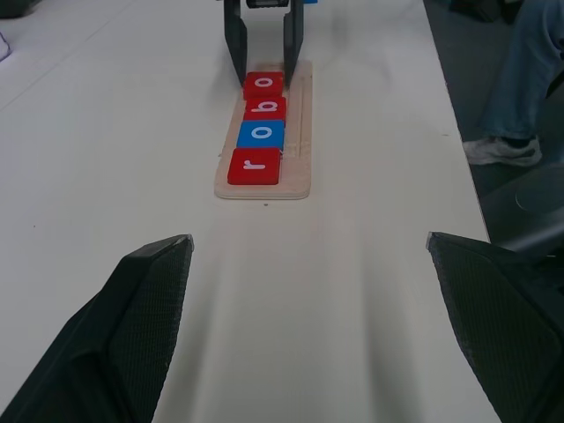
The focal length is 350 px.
depth from camera for the spot at pixel [96, 16]
Give it in centimetres. Roughly is fine.

43

How far from the camera would you say the spot at pixel [268, 196] is in centimetres? Roughly is fine.

21

distance camera the spot at pixel [427, 100]
Give it in centimetres. Roughly is fine.

27

What's the z-distance of the spot at pixel [25, 98] from the camera in centimetres? Roughly is fine.

31

does the spot at pixel [206, 305] sit further than 30 centimeters away from the lens
True or false?

false

For this image, determine the depth of the spot at pixel [322, 262]. Give it in centimetres. Roughly is fine.

18

How far back from the lens is the spot at pixel [441, 93] in centimetres? Roughly is fine.

27

